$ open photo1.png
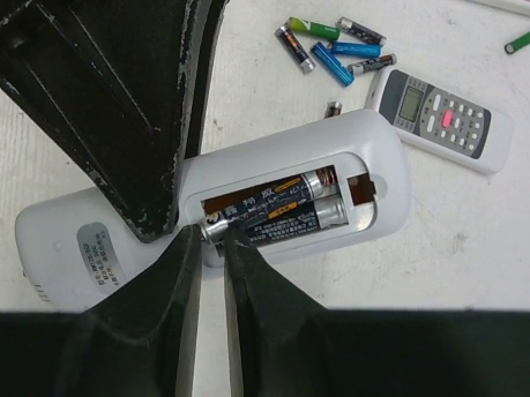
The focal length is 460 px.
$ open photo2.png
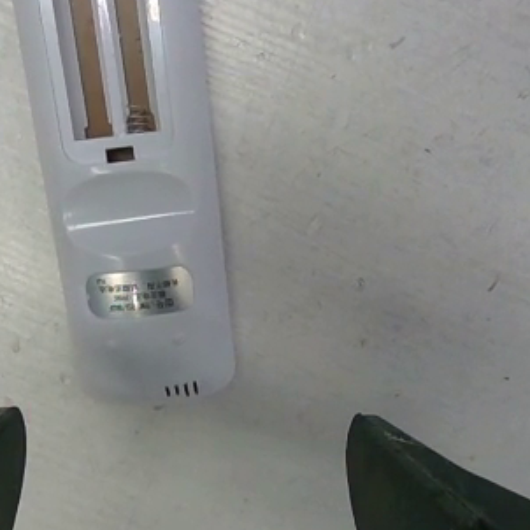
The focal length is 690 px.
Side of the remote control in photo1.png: right.
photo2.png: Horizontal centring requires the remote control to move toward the right.
